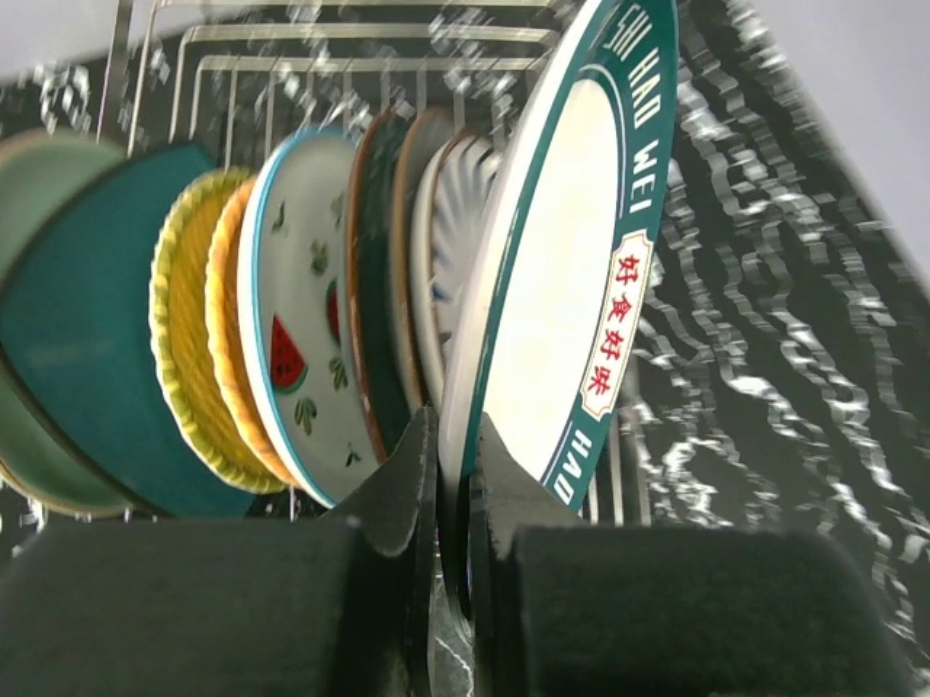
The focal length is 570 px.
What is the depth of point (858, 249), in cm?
46.3
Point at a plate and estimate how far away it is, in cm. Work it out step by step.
Location: (295, 369)
Opposite edges: (289, 138), (314, 497)
Apparent size = √((314 − 289)² + (497 − 138)²) = 360 px
Physical size ≈ 15.9 cm
Distance = focal length × physical size ÷ apparent size = 570 × 15.9 ÷ 360 = 25.2 cm
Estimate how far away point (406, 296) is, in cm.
21.5
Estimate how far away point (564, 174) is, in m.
0.188
